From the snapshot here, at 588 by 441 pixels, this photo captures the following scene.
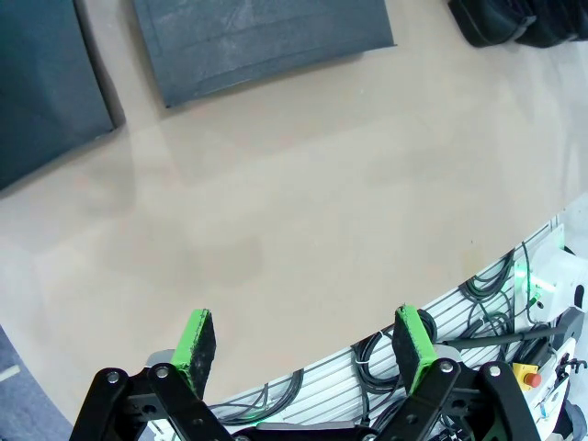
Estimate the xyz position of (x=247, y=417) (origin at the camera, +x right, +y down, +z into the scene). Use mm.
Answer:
(-80, 341, 514)

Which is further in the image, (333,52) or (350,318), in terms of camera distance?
(350,318)

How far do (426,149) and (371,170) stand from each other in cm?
8.0

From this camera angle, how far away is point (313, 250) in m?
0.351

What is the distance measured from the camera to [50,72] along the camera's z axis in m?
0.188

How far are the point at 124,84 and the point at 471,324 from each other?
75.1cm

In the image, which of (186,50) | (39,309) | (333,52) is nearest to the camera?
(186,50)

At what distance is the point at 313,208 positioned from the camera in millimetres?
343

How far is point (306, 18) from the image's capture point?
0.241 m

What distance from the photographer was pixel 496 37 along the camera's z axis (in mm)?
316

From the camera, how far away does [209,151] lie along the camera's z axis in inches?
12.06

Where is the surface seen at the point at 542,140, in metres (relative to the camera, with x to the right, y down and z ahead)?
(0.409, -0.138, 0.423)

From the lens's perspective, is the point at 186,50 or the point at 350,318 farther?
the point at 350,318

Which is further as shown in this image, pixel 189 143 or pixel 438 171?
pixel 438 171

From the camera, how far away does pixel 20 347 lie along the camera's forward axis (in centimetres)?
28.1

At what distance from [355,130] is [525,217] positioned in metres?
0.330

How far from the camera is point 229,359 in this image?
0.349 m

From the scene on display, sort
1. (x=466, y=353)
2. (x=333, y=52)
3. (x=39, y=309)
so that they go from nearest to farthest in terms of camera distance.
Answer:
(x=333, y=52) → (x=39, y=309) → (x=466, y=353)

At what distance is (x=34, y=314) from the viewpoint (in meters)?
0.282

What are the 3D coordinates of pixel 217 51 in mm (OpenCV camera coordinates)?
(-59, -135, 231)

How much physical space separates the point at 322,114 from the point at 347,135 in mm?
35

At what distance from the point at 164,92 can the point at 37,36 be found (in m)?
0.124

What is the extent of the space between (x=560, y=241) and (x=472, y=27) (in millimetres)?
660
